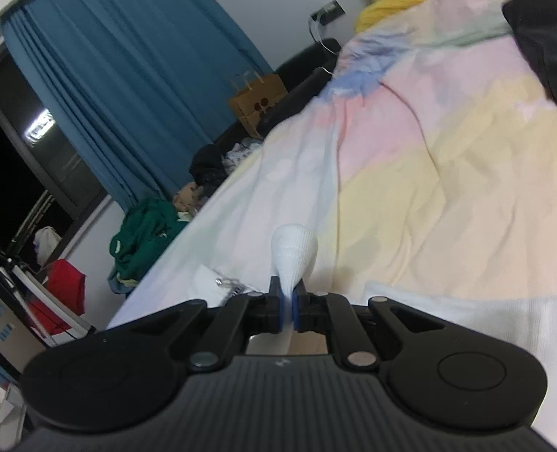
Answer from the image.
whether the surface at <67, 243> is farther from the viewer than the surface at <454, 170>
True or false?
true
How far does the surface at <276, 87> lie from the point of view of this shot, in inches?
~54.7 inches
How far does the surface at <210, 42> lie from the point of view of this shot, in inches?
~56.7 inches
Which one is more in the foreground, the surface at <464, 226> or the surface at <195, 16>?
the surface at <464, 226>
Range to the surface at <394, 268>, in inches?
~7.7 inches
